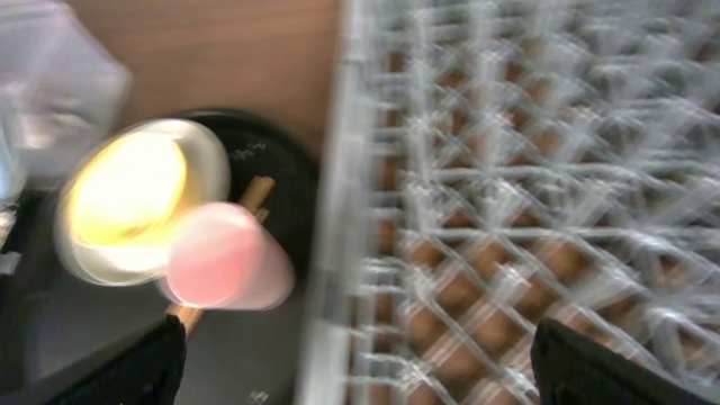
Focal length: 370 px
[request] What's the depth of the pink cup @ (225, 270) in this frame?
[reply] 0.250 m
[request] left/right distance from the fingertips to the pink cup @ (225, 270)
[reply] left: 0.091 m
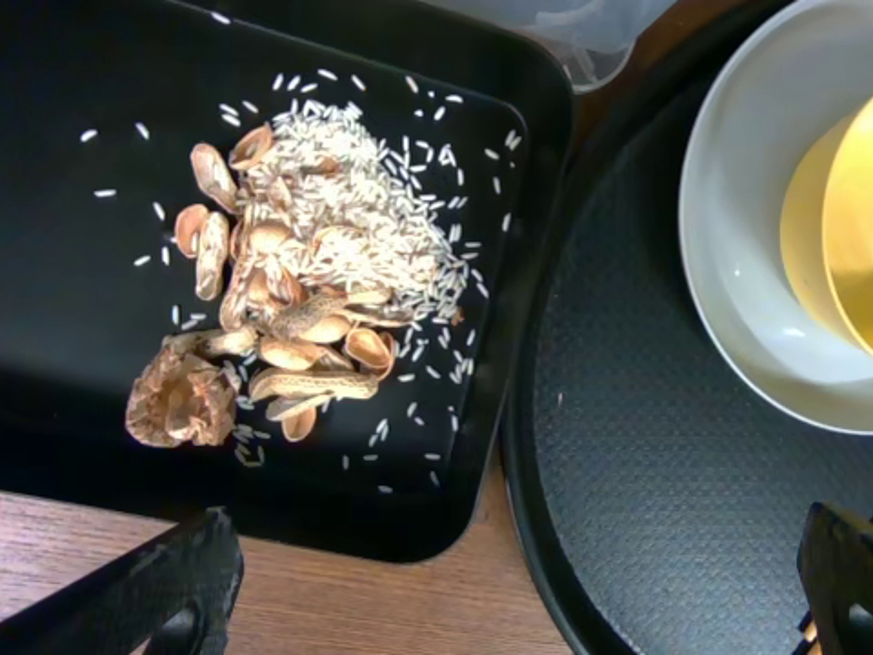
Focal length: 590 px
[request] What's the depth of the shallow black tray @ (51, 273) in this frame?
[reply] 0.219 m
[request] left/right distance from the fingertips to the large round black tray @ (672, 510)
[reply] right: 0.066 m
